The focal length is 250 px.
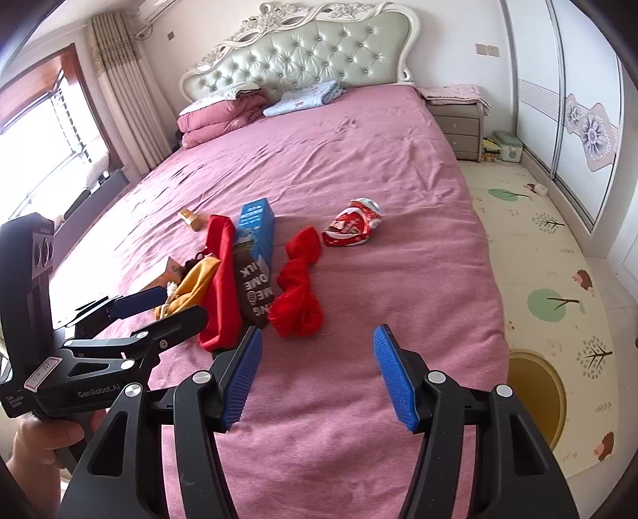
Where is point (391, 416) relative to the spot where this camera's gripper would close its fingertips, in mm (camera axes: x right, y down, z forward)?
(63, 91, 47)

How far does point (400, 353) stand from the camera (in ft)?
0.303

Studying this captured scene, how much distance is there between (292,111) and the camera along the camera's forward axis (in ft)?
4.269

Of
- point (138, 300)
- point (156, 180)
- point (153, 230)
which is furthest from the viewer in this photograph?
point (156, 180)

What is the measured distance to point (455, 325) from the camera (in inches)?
8.94

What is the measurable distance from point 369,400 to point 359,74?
191.9cm

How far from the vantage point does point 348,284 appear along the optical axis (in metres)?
0.295

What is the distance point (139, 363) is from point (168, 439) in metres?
0.199

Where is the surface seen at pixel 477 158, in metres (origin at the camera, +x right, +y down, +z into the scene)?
(1.136, -0.784, 1.341)

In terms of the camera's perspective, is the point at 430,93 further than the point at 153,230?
Yes

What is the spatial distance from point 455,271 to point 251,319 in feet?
0.834

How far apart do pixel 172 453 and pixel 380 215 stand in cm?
41.2

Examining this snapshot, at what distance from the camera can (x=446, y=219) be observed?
340mm

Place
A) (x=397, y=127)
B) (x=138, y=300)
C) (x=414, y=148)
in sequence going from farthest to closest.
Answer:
(x=397, y=127) > (x=414, y=148) > (x=138, y=300)

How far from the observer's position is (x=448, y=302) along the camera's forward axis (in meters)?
0.247

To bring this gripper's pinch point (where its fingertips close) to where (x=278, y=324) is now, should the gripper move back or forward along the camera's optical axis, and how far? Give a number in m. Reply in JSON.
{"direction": "forward", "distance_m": 0.105}

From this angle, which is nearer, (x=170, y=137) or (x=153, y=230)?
(x=153, y=230)

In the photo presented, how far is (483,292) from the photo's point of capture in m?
0.248

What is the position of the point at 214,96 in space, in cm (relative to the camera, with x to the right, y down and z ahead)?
(-72.9, -121.7, 130.6)

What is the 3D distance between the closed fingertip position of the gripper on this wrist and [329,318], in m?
0.140

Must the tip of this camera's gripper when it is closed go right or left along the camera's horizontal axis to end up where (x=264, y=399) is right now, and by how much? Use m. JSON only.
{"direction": "left", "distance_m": 0.053}

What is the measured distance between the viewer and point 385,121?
72.6 cm

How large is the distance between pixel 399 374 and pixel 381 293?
19.8 centimetres

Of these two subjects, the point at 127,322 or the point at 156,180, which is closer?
the point at 127,322

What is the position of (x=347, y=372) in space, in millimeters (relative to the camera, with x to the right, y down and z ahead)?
(29, 100, 221)

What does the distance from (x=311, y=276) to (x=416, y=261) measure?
0.137m

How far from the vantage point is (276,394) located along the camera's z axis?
0.217 metres
